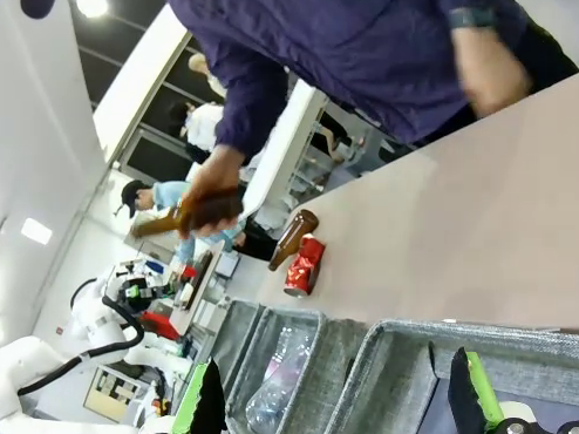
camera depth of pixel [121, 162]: 589.2 centimeters
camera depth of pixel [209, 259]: 249.6 centimeters
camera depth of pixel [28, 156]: 315.0 centimeters
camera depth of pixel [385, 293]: 57.9 centimeters
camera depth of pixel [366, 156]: 239.8 centimeters
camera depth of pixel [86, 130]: 431.8 centimeters
